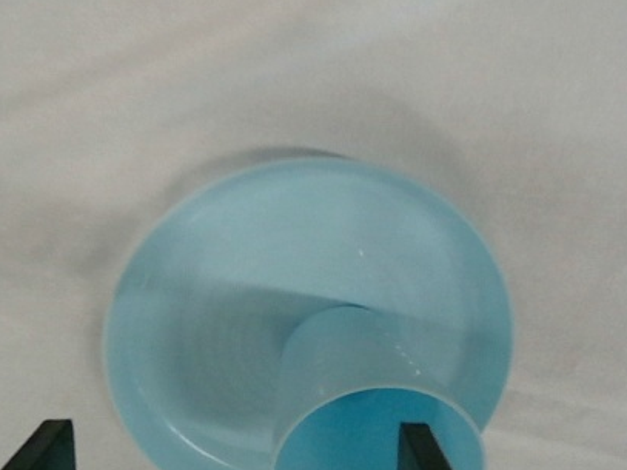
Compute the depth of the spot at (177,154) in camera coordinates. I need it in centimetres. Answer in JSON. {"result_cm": 25.3}
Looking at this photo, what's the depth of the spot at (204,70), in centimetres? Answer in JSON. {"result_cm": 24.3}
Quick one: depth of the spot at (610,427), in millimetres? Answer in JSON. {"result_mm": 323}
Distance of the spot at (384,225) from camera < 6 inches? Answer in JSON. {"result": false}
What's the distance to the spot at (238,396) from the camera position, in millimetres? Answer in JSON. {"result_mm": 290}
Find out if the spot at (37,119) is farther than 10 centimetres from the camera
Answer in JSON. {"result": true}
